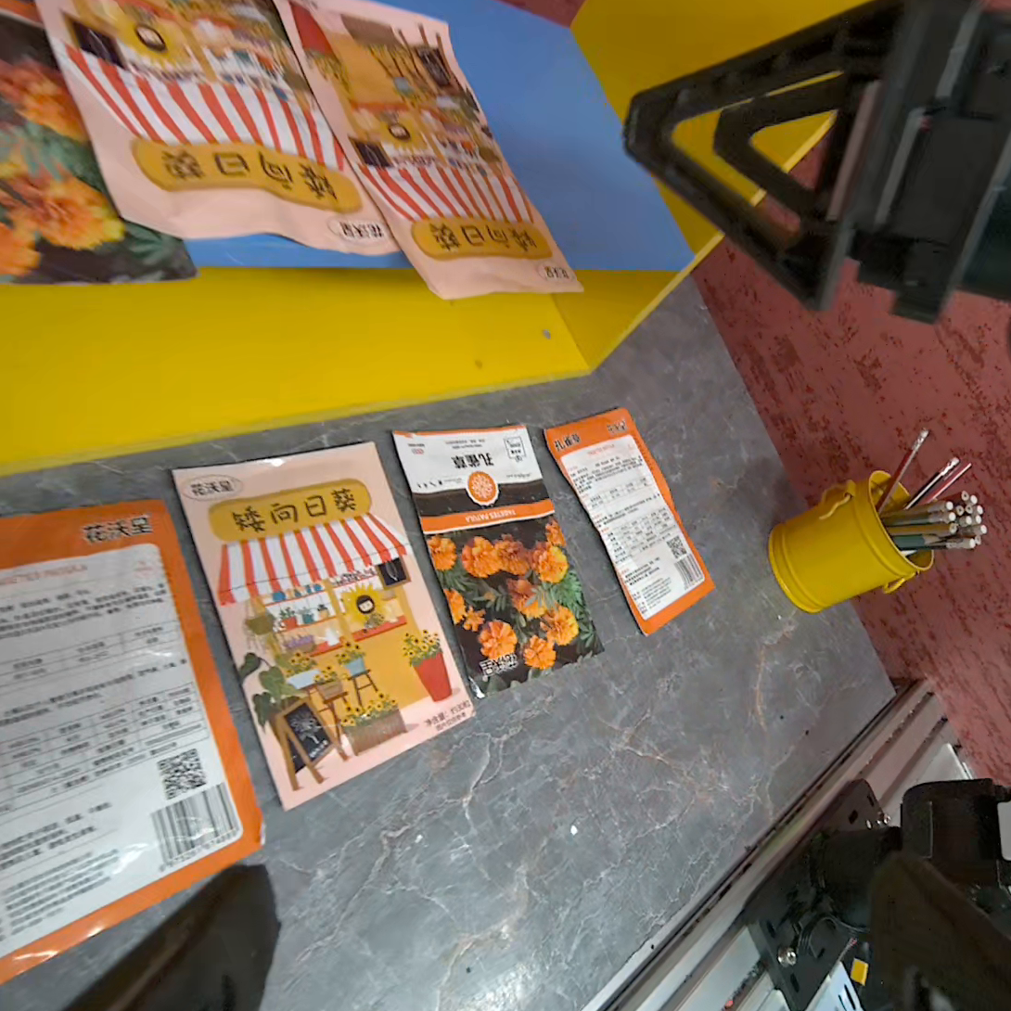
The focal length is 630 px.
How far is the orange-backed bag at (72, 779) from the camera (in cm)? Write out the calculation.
True span: about 17.0 cm
Opposite edges: (18, 516), (103, 929)
Apparent span = sqrt((103 - 18)^2 + (929 - 516)^2) = 422 px
Depth = focal length * true span / apparent span = 630 * 17.0 / 422 = 25.4 cm
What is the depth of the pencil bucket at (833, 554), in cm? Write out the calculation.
True span: about 9.0 cm
Opposite edges: (819, 502), (869, 591)
Apparent span = sqrt((869 - 819)^2 + (591 - 502)^2) = 102 px
Depth = focal length * true span / apparent span = 630 * 9.0 / 102 = 55.6 cm
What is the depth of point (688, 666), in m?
0.50
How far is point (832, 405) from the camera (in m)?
0.74
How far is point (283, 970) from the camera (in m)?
0.28
